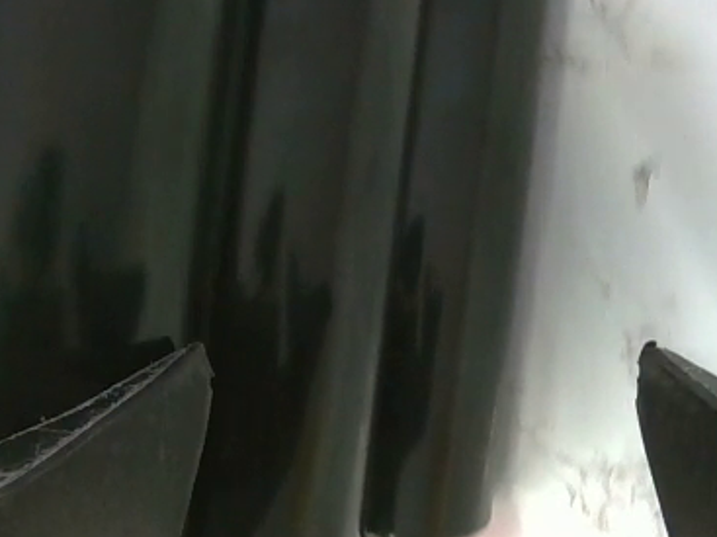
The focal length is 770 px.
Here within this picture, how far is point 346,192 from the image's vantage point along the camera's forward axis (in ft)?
0.544

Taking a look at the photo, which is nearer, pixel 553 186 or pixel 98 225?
pixel 98 225

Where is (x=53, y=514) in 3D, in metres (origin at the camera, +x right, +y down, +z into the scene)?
(-0.035, 0.029, 0.093)

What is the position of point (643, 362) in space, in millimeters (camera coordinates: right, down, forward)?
(55, 18, 143)

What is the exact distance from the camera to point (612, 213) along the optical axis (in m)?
0.235

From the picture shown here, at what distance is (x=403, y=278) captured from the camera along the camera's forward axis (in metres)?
0.213

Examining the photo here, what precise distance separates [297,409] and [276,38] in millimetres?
78

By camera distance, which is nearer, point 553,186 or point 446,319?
point 446,319

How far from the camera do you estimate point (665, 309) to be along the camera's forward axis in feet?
0.727

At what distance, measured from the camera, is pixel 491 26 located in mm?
223

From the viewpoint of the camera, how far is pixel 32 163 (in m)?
0.136

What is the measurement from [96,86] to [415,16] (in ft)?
0.260

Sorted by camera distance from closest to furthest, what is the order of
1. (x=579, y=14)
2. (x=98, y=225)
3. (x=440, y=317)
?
(x=98, y=225)
(x=440, y=317)
(x=579, y=14)

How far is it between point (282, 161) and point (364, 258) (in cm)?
2.8

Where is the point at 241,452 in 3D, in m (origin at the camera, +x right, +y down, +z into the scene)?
(-0.024, 0.037, 0.159)

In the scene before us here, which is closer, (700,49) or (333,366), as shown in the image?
(333,366)

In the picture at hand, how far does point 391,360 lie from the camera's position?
8.39 inches

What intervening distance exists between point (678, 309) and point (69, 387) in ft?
0.545

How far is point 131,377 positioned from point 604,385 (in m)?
0.155

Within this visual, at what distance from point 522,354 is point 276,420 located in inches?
4.68

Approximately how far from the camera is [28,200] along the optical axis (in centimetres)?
13.6

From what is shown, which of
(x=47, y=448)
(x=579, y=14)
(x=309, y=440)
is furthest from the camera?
(x=579, y=14)

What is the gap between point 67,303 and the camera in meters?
0.138
